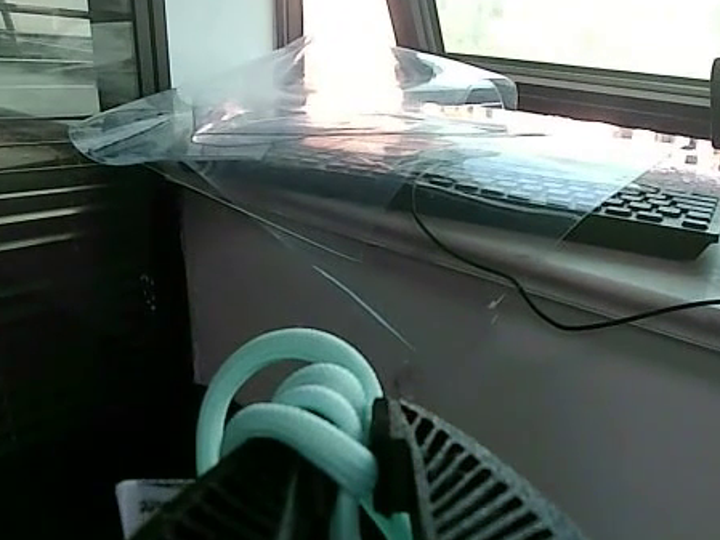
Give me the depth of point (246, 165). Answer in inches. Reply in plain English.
Point (246, 165) sits 22.4 in from the camera.
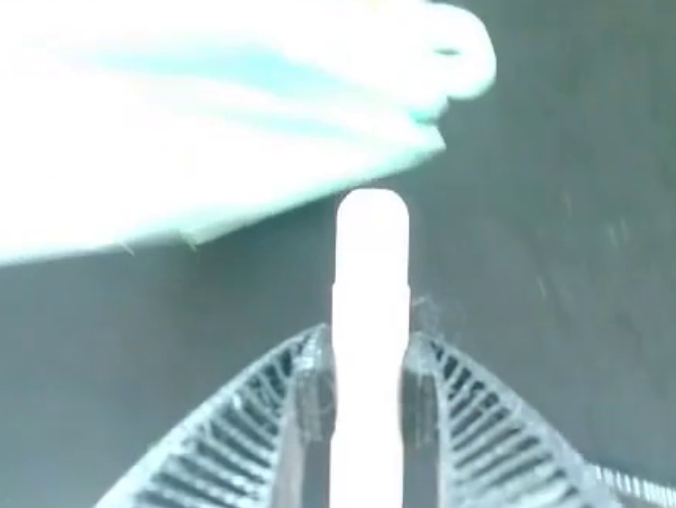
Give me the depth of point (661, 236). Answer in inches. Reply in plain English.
Point (661, 236) sits 9.6 in from the camera.
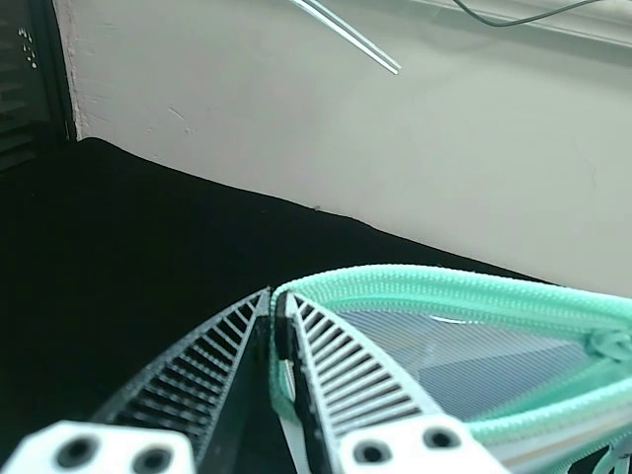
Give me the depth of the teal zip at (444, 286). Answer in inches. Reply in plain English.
The teal zip at (444, 286) sits 6.4 in from the camera.
